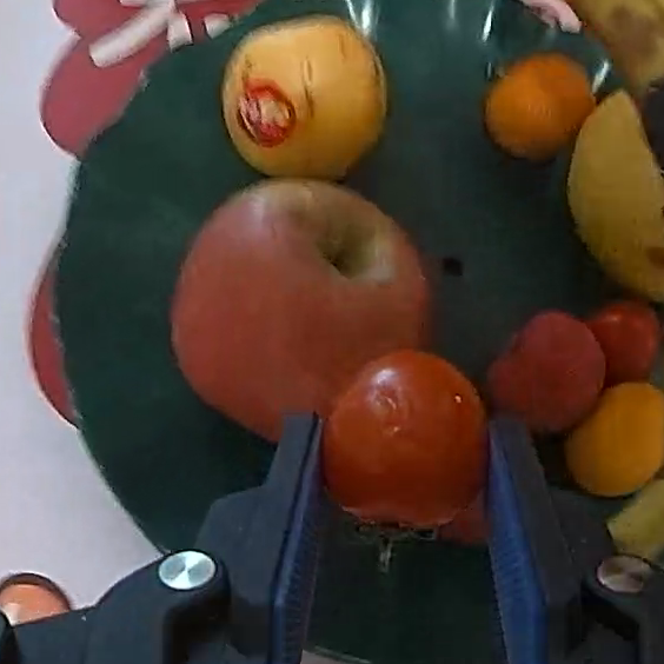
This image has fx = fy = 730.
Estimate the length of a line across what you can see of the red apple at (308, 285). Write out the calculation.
True span ≈ 6.6 cm
Opposite edges: (177, 368), (401, 228)
Span in the image = √((401 − 177)² + (368 − 228)²) = 264 px
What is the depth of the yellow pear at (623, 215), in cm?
22.7
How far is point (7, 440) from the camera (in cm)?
18.9
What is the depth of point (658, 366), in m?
0.210
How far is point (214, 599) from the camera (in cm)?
7.5
